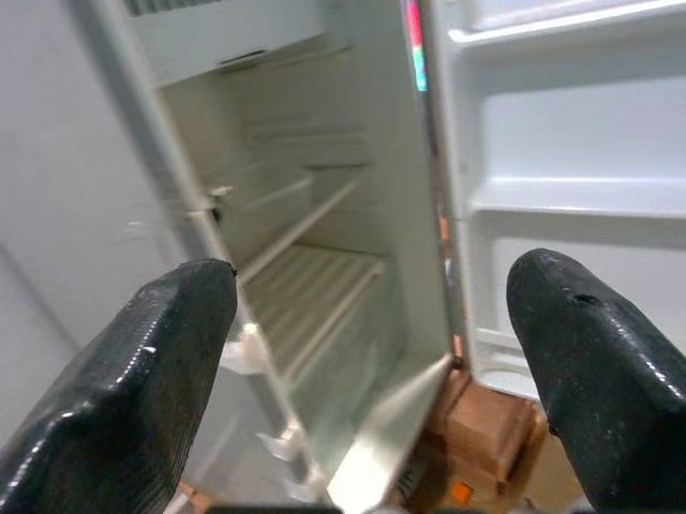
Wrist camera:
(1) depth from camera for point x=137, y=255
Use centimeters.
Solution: 32.5 centimeters.
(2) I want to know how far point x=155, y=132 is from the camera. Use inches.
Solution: 10.5 inches.
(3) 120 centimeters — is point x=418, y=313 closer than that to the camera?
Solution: Yes.
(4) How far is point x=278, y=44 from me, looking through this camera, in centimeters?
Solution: 48.6 centimeters.
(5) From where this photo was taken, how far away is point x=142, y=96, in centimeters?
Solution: 25.6 centimeters.
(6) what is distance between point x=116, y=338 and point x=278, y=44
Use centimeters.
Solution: 49.5 centimeters.
